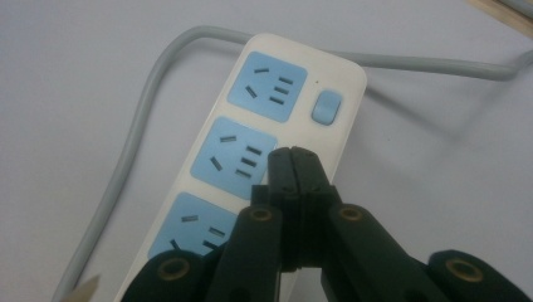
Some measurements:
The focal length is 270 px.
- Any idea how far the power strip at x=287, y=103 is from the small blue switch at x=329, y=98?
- My estimate is 22 mm.
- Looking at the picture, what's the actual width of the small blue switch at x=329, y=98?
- Around 12 mm, I'd say.
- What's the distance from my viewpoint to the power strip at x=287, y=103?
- The depth is 143 mm.
